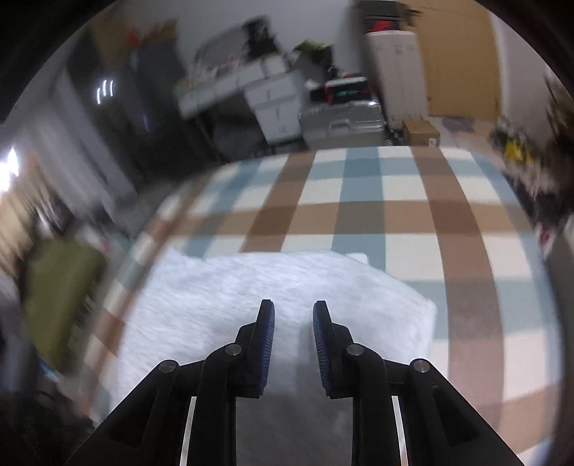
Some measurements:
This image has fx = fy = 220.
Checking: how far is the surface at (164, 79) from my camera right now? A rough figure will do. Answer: 1.20m
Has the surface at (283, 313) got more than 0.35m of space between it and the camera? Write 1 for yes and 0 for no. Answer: 0
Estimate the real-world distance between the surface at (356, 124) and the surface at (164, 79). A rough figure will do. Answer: 1.61m
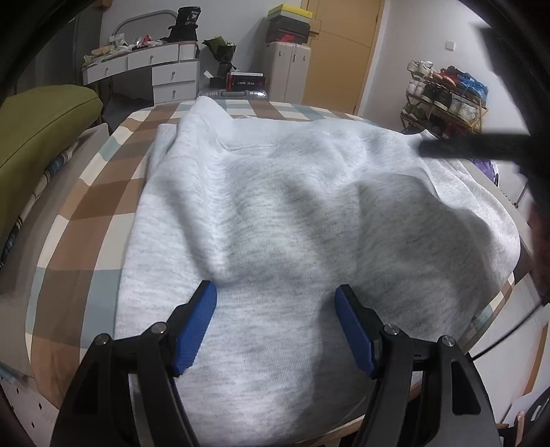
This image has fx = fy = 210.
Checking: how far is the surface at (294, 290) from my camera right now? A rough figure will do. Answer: 0.11m
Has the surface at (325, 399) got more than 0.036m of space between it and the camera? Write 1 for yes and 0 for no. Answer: 1
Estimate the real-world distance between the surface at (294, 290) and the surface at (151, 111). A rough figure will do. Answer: 0.50m
